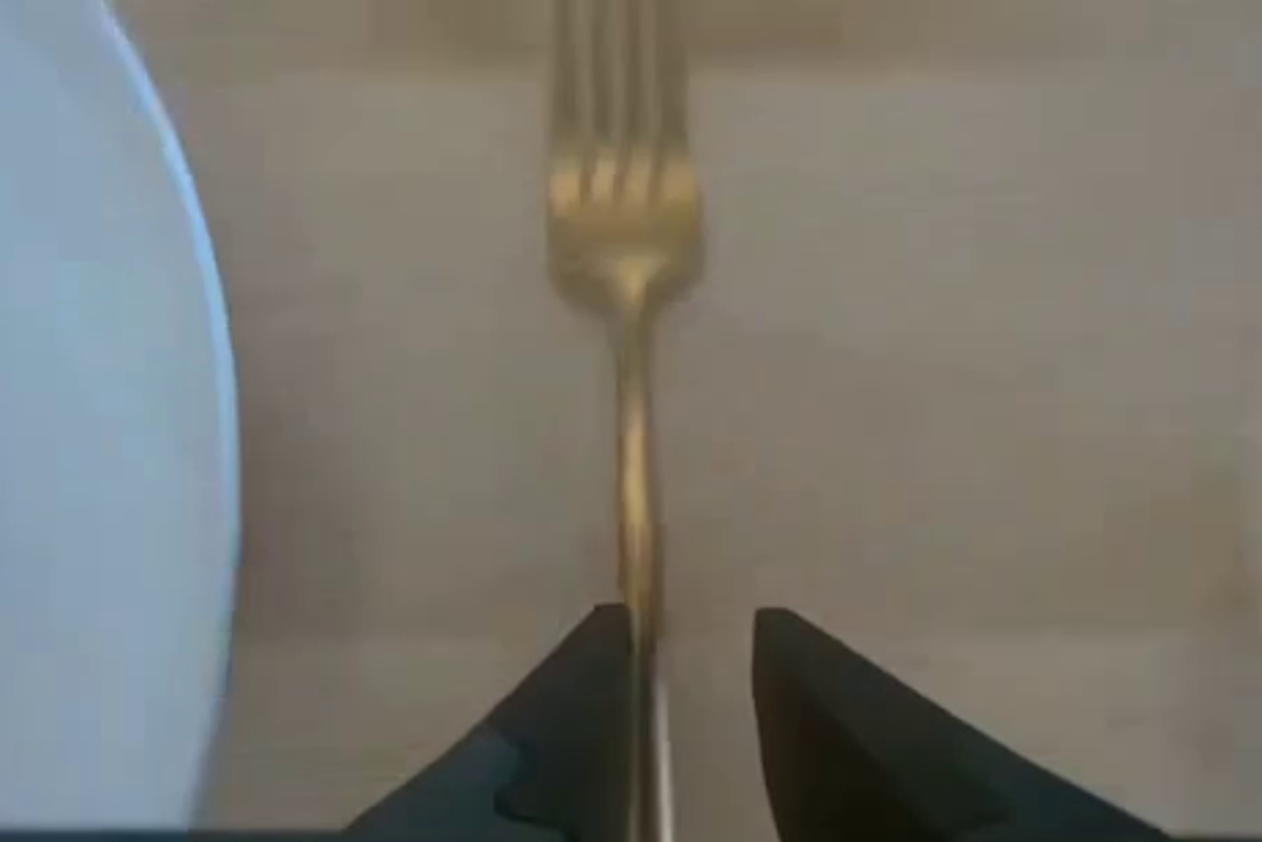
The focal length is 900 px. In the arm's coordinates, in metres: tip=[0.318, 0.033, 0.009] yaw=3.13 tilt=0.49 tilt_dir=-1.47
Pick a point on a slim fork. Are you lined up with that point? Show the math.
Slim fork: at (625, 192)
Spot straight below the gripper: (699, 634)
Gap right in the image: about -0.012 m
Gap up in the image: about 0.070 m
Image right, in the arm's axes = (cos(yaw), sin(yaw)) = (cos(3.13), sin(3.13)) = (-1.000, 0.012)
Image up, in the arm's axes = (-sin(yaw), cos(yaw)) = (-0.012, -1.000)
Move = gap right * image right + gap up * image up = -0.012 * (-1.000, 0.012) + 0.070 * (-0.012, -1.000) = (0.011, -0.070) m
New position = tip + move = (0.318, 0.033) + (0.011, -0.070) = (0.329, -0.037) m
Length of the move = sqrt(0.011^2 + (-0.070)^2) = 0.071 m
Lined up (within 0.02 m)? 0.071 >= 0.02, so no
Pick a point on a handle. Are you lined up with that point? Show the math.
Handle: at (644, 549)
Spot straight below the gripper: (699, 634)
Gap right in the image: about -0.009 m
Gap up in the image: about 0.013 m
Image right, in the arm's axes = (cos(yaw), sin(yaw)) = (cos(3.13), sin(3.13)) = (-1.000, 0.012)
Image up, in the arm's axes = (-sin(yaw), cos(yaw)) = (-0.012, -1.000)
Move = gap right * image right + gap up * image up = -0.009 * (-1.000, 0.012) + 0.013 * (-0.012, -1.000) = (0.009, -0.013) m
New position = tip + move = (0.318, 0.033) + (0.009, -0.013) = (0.327, 0.020) m
Length of the move = sqrt(0.009^2 + (-0.013)^2) = 0.016 m
Lined up (within 0.02 m)? 0.016 < 0.02, so yes
